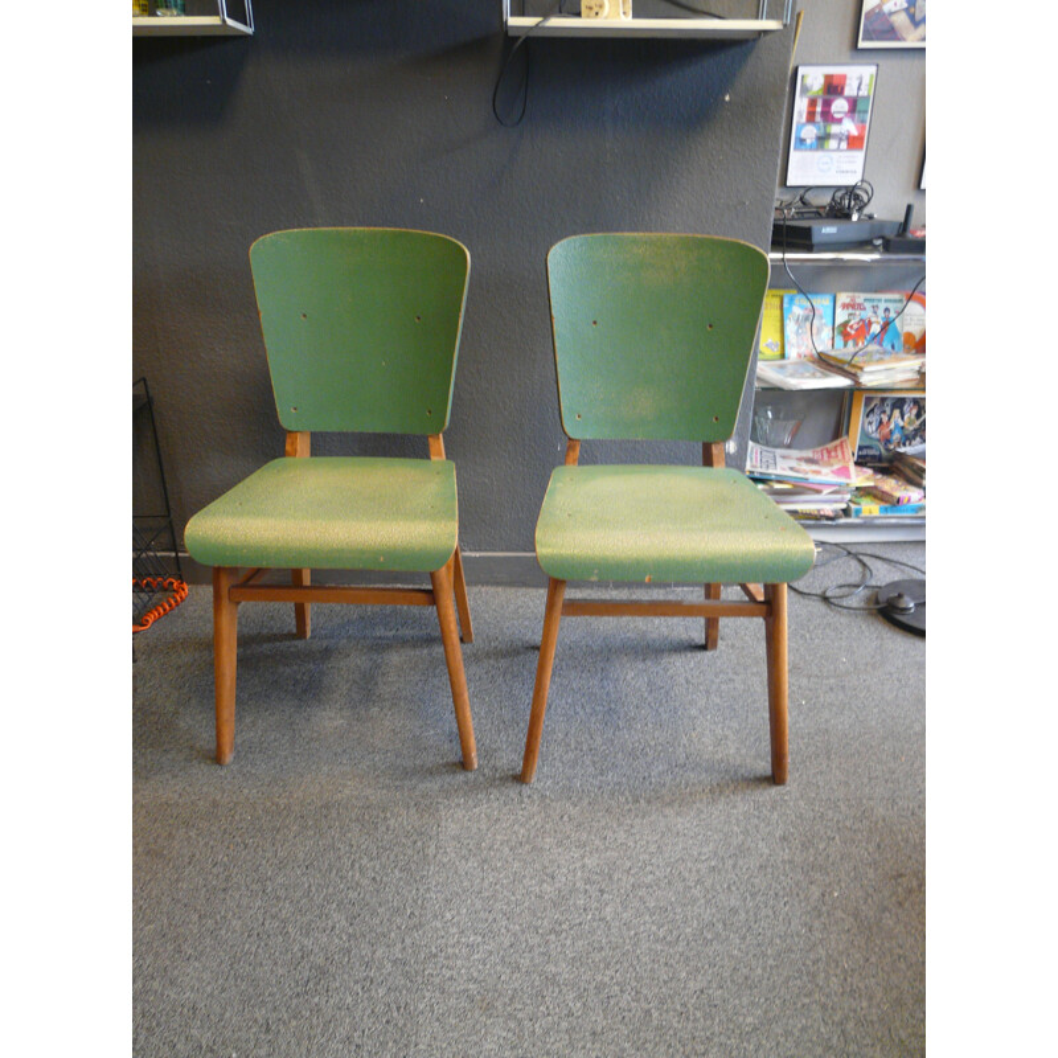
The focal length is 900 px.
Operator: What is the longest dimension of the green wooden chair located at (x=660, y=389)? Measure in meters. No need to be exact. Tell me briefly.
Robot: close to 0.9 m
